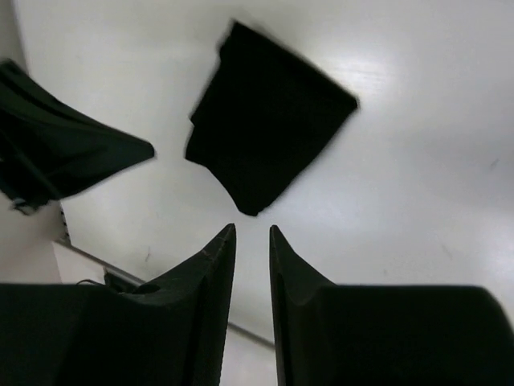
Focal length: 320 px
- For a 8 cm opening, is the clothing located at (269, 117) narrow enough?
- No
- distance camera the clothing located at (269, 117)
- 36.4 cm.
